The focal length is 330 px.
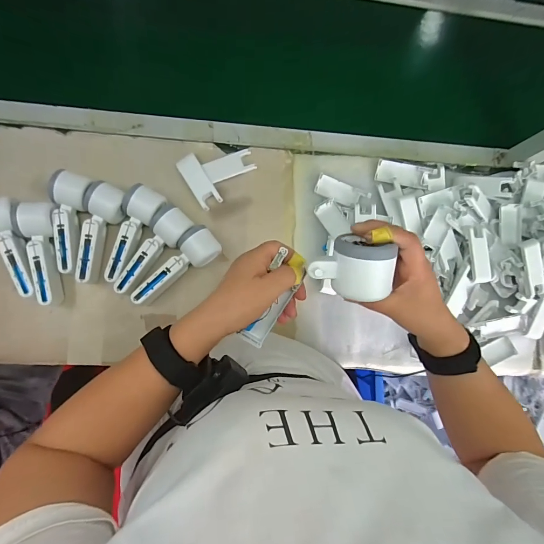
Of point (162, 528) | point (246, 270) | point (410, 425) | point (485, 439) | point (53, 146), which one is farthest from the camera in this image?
point (53, 146)

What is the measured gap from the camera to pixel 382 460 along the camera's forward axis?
0.227 meters

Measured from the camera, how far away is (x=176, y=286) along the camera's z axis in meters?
0.593

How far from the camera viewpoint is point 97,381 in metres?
0.302

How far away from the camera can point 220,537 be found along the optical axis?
175 mm

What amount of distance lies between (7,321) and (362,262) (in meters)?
0.576

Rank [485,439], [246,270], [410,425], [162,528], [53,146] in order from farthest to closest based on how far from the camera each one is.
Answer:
1. [53,146]
2. [485,439]
3. [246,270]
4. [410,425]
5. [162,528]

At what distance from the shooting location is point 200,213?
1.989 feet

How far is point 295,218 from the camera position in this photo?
0.619 m

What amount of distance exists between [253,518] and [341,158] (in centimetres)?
58.1

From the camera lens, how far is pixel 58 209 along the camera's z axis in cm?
54.2

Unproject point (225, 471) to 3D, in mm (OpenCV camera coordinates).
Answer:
(-28, 120, 203)

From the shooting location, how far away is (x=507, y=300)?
61.5cm

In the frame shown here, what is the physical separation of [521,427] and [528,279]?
34.4 cm

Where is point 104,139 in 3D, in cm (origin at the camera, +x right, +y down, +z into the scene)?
(-29.4, -23.3, 58.2)

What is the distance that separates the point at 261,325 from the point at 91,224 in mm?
360

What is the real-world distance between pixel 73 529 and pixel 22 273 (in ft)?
1.485

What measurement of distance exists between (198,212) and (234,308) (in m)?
0.348

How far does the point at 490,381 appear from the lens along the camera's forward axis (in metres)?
0.359

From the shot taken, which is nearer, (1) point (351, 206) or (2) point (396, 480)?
(2) point (396, 480)

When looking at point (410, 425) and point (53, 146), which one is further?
point (53, 146)

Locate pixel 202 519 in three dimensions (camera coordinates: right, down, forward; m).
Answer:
(-0.038, 0.135, 0.183)

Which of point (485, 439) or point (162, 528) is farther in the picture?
point (485, 439)
